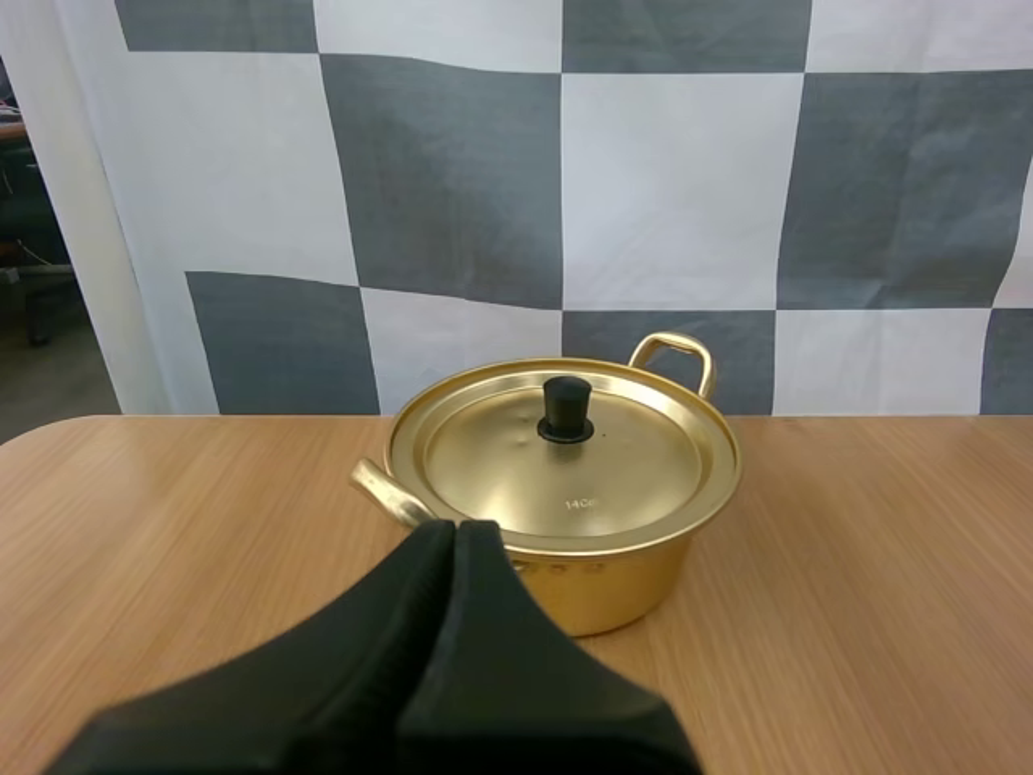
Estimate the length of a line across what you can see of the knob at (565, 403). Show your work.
True span ≈ 3.1 cm
Endpoints: (565, 377), (565, 443)
Span in pixels = 443 − 377 = 66 px
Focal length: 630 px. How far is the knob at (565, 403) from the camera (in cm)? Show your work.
Distance from the camera = focal length × true span / span in pixels = 630 × 3.1 / 66 = 29.6 cm
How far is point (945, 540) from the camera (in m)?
0.344
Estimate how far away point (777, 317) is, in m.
0.456
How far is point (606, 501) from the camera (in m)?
0.264
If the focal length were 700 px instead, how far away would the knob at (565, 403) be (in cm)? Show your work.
Distance from the camera = focal length × true span / span in pixels = 700 × 3.1 / 66 = 32.9 cm
